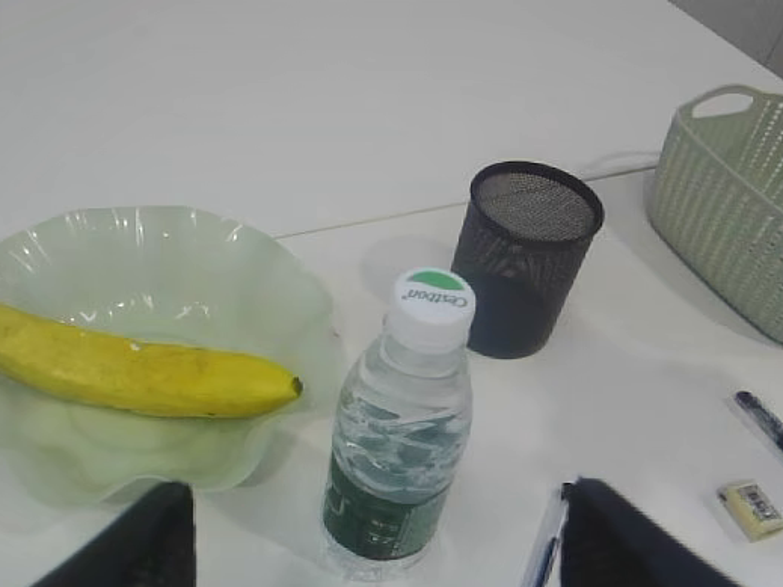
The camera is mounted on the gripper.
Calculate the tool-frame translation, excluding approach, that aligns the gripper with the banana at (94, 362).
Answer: 6.0 inches to the left, 3.4 inches down
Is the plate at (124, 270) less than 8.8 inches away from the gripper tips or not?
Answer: no
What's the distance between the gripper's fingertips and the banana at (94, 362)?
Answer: about 12.8 inches
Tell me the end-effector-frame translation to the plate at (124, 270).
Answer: 6.2 inches to the left, 2.2 inches down, 14.0 inches forward
